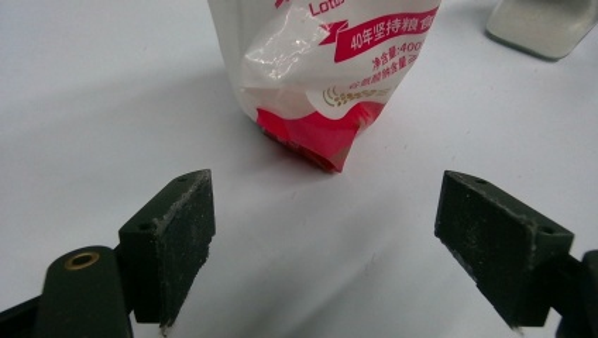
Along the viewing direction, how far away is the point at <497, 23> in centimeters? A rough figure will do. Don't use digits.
twenty-seven centimetres

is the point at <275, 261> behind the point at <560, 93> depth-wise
no

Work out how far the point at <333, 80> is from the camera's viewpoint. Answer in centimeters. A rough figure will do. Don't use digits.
twelve centimetres

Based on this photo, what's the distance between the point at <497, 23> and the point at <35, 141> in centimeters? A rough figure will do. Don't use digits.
thirty-six centimetres

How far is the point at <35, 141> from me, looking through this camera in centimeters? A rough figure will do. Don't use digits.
sixteen centimetres

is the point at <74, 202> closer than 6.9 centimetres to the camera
no

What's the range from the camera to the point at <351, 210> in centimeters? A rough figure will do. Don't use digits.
sixteen centimetres

